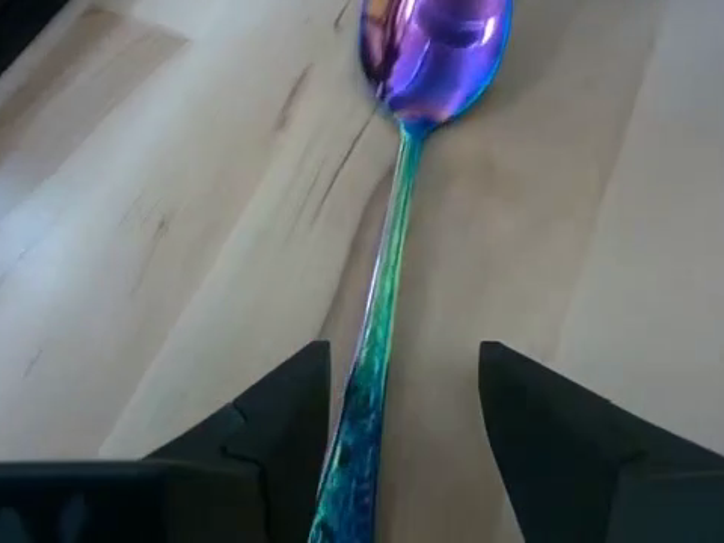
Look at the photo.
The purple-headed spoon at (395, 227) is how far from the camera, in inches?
5.1 inches
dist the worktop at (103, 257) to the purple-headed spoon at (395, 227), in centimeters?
7.9 centimeters
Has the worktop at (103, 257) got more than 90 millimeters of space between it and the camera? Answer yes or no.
Yes
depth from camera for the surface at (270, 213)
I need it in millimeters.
134 millimeters
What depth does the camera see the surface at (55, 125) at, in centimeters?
14.8 centimeters
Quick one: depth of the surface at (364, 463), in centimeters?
10.6 centimeters
